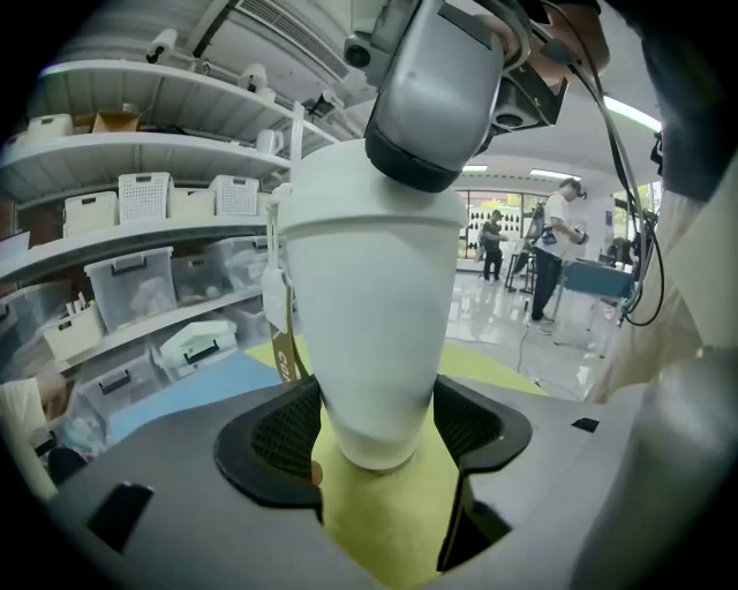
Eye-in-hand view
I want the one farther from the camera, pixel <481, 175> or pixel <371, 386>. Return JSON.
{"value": "pixel <481, 175>"}

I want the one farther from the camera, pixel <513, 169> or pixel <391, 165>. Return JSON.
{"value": "pixel <513, 169>"}

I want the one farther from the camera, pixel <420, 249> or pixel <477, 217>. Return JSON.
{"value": "pixel <477, 217>"}

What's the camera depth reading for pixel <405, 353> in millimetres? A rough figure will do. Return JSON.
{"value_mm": 75}

